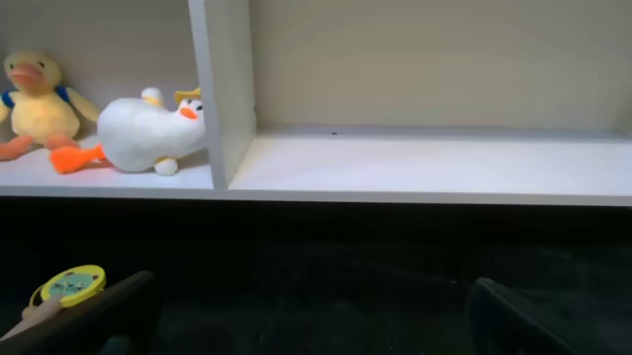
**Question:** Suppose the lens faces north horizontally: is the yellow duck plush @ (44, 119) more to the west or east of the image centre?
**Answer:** west

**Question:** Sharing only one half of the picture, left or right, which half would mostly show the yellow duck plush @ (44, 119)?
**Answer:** left

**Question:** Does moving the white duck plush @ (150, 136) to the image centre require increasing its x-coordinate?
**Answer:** yes

